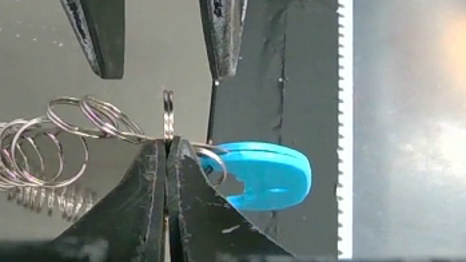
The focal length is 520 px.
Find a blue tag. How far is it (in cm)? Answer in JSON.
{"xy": [274, 173], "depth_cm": 18.2}
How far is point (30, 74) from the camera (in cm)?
42.7
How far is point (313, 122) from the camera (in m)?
0.455
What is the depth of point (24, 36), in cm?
43.7
